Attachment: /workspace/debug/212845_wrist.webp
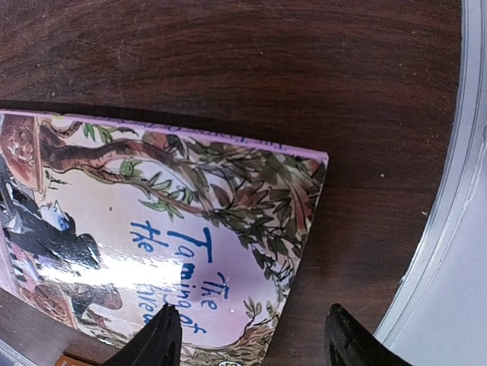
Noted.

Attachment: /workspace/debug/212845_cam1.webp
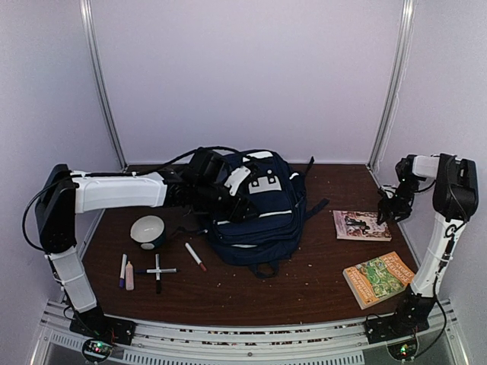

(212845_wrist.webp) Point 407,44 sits 0.063 meters from the camera.
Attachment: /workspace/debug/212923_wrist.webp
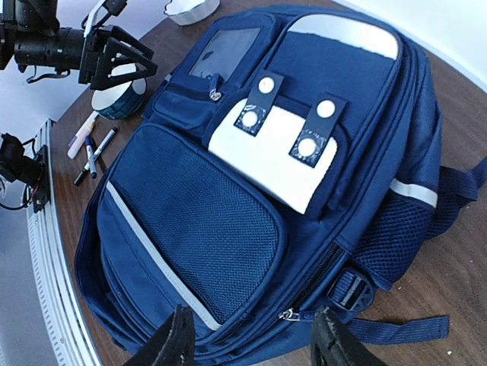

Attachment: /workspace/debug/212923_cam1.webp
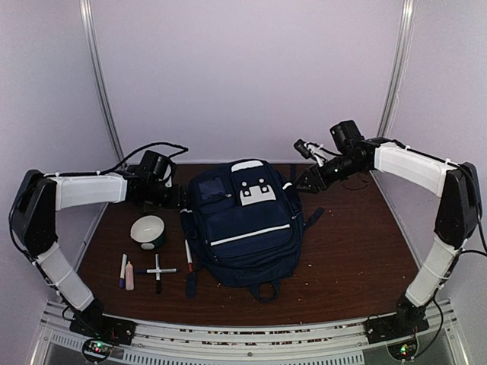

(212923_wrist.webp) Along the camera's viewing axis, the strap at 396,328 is 0.201 meters out.
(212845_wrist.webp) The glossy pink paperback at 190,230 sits 0.089 meters from the camera.
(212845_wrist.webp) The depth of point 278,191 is 0.081 meters.
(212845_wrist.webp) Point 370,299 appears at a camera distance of 0.101 meters.
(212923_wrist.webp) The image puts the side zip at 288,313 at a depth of 0.182 meters.
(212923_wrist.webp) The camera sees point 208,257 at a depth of 0.202 meters.
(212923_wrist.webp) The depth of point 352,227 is 0.181 meters.
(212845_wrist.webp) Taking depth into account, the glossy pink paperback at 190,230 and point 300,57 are 0.067 meters apart.
